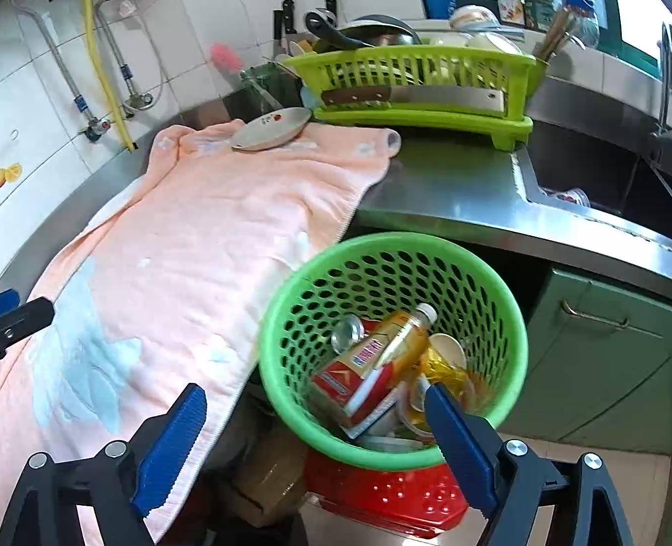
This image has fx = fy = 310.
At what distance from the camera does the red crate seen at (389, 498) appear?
36.5 centimeters
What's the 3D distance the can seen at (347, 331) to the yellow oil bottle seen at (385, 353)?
8.1 centimeters
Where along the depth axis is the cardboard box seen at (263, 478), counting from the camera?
62.4 centimeters
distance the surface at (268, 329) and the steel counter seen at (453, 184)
30.3 centimeters
